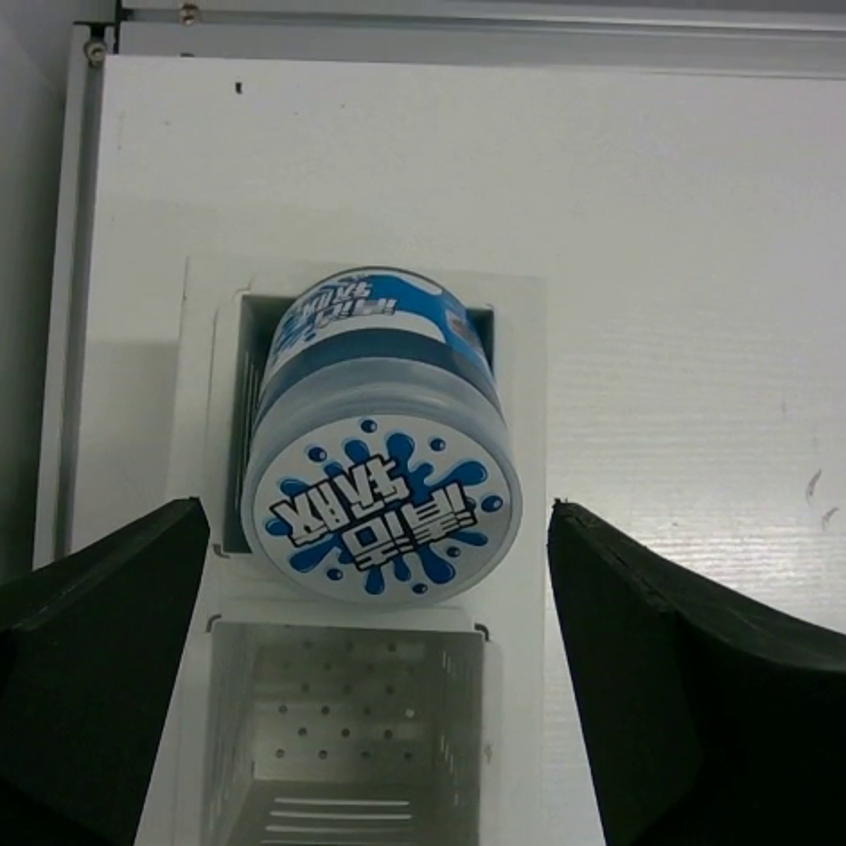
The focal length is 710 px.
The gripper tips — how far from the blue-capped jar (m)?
0.009 m
